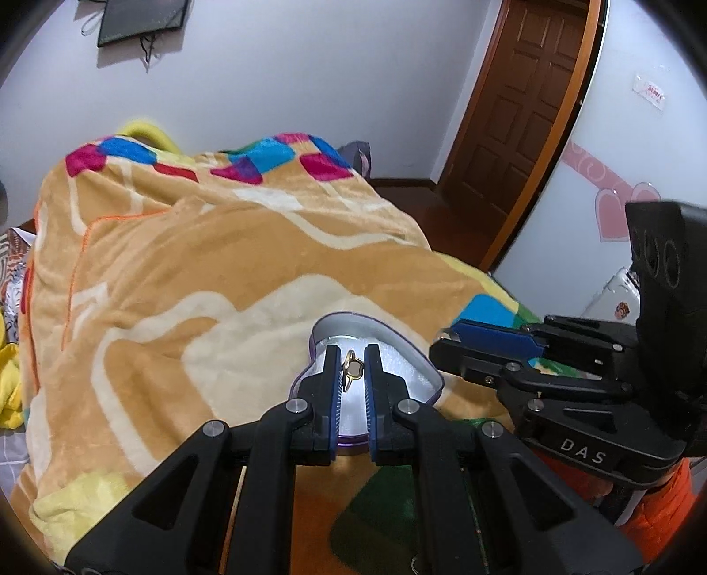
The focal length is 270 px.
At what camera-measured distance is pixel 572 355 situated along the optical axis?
115mm

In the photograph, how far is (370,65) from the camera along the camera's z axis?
1153 mm

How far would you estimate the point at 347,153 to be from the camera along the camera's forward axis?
4.385 feet

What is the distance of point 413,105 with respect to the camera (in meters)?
1.497

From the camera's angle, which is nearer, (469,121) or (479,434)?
(479,434)

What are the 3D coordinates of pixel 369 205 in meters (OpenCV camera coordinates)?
(0.032, -0.174, 0.573)

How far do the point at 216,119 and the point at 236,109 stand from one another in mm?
105

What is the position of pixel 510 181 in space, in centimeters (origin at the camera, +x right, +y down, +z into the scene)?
(104.1, -69.1, 150.4)

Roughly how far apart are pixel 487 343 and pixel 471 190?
1983mm

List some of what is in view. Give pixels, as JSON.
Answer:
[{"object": "small gold ring", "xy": [351, 370]}]

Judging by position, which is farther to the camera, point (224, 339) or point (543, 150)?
point (543, 150)

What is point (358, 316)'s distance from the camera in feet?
0.676

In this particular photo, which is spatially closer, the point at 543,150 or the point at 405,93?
the point at 543,150

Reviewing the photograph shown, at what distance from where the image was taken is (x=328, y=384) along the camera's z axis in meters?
0.090

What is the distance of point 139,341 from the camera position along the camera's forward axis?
159mm

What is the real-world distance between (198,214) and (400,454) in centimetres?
28.8

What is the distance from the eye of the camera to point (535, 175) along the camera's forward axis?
2.815ft

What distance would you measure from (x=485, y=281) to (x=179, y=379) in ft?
1.120
